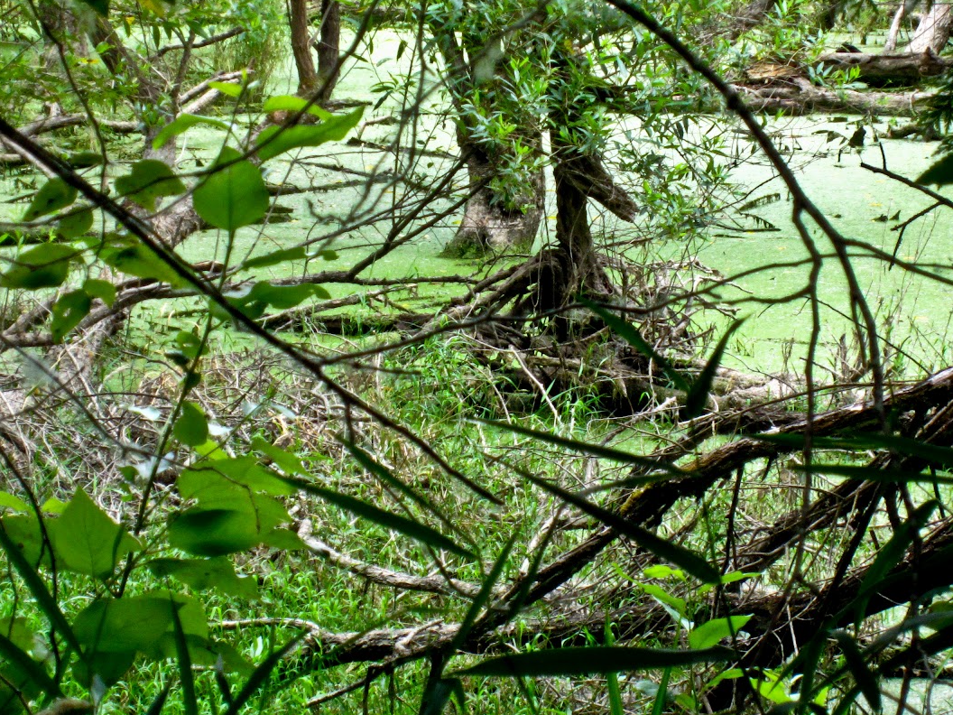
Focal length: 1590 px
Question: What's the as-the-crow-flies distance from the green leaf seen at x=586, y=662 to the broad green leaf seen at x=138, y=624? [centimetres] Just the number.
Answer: 30.4

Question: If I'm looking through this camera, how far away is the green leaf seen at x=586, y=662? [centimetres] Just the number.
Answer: 83.8

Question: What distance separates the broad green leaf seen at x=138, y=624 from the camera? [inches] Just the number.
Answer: 38.4

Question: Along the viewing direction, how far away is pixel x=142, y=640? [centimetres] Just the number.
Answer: 97.5

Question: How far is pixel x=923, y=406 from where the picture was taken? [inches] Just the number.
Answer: 49.3

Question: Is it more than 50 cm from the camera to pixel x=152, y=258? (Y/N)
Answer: Y

